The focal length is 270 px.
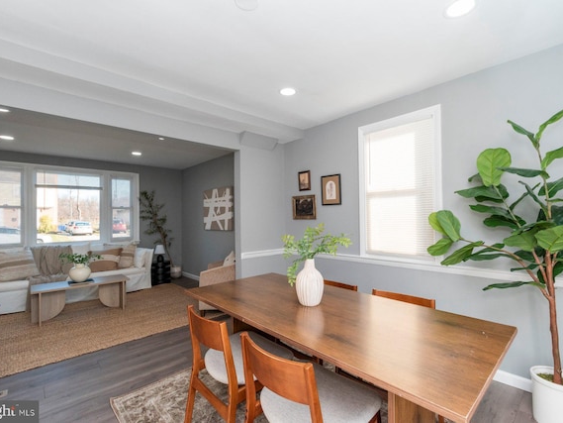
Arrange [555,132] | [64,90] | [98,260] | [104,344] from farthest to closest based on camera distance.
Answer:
[98,260], [104,344], [64,90], [555,132]

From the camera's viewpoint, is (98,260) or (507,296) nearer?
(507,296)

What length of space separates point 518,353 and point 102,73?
4.16 metres

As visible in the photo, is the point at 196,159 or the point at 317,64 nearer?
the point at 317,64

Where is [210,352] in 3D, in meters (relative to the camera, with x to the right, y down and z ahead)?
(-0.45, 0.89, 1.74)

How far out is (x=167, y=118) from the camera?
3178 mm

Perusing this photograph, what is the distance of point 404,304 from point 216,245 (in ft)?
14.3

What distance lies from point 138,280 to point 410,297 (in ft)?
16.3

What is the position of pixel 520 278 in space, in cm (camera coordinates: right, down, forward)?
(191, 54, 214)

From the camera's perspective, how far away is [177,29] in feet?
6.06

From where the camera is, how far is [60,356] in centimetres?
281

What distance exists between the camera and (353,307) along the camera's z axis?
1.66 metres

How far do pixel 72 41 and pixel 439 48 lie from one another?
2.67 meters

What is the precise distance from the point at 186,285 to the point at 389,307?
483 centimetres

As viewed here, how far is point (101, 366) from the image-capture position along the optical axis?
103 inches

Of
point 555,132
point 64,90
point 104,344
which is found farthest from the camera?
point 104,344

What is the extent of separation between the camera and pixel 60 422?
1.90 meters

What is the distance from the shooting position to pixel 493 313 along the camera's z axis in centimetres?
227

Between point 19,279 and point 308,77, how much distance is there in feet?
17.0

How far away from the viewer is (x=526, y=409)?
1.94 meters

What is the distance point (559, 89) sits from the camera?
1.98 m

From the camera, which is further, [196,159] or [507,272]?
[196,159]

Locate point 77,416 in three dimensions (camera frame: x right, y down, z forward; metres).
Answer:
(-1.43, 1.44, 1.95)
